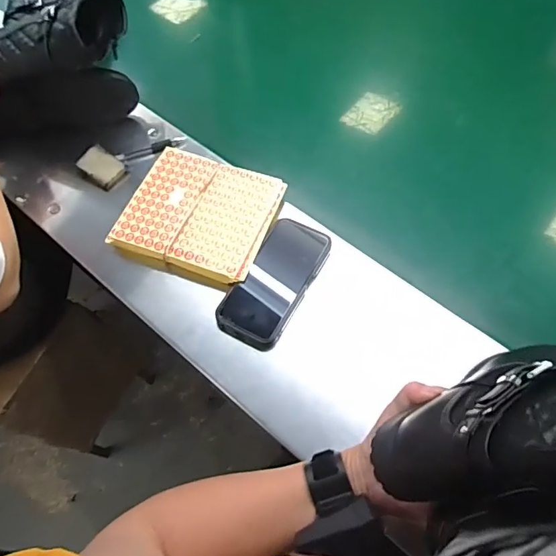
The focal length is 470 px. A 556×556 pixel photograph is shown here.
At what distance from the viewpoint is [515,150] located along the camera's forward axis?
1228 millimetres

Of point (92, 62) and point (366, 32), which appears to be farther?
point (366, 32)

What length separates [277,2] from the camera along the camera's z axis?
1.496 meters

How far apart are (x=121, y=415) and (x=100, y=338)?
39.0 cm

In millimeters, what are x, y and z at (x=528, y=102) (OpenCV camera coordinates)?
(619, -431, 1170)

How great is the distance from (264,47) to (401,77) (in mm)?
491

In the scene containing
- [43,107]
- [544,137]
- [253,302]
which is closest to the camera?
[253,302]

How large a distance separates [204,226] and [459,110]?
0.931 metres

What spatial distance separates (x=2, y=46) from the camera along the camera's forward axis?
0.656 metres

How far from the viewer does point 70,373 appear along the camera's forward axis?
35.82 inches

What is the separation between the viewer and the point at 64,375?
35.29 inches

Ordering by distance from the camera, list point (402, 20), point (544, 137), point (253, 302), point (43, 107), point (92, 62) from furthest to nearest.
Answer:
point (402, 20) > point (544, 137) > point (43, 107) > point (92, 62) > point (253, 302)

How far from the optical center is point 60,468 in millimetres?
1197

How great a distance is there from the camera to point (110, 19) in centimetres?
68.4

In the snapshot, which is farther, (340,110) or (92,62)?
(340,110)

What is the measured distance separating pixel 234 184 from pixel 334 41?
43.29 inches

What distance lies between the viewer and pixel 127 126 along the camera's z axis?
0.724 metres

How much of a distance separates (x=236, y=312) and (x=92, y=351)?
1.725 feet

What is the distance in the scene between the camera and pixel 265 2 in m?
1.510

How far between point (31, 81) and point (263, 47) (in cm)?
113.8

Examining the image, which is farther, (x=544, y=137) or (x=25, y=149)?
(x=544, y=137)

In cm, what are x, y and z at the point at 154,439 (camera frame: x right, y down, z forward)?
(-32.7, 42.8, 122.8)

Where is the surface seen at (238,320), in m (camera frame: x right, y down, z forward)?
(-0.046, 0.050, 0.544)
